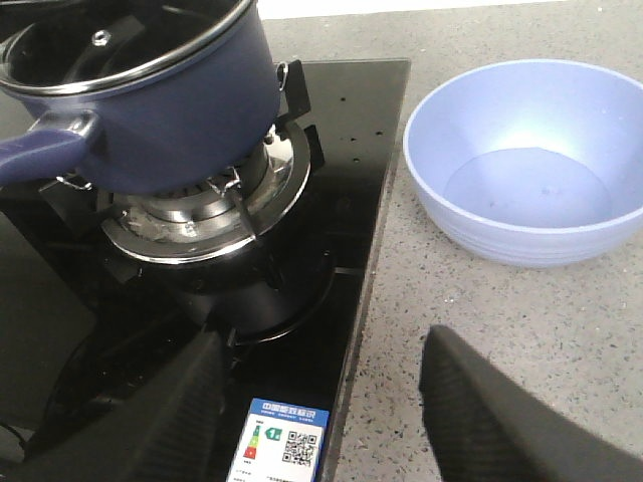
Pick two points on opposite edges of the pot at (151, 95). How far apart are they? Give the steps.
Physical size: about 15.6 cm
Edges: (13, 96), (278, 96)
Size in pixels = 278 - 13 = 265 px
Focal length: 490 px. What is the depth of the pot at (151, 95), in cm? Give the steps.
Depth = focal length * physical size / size in pixels = 490 * 15.6 / 265 = 28.8 cm
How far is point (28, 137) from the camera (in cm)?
24.7
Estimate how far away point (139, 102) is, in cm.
26.7
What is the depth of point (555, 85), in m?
0.32
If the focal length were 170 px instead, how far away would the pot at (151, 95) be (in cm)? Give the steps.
Depth = focal length * physical size / size in pixels = 170 * 15.6 / 265 = 10.0 cm
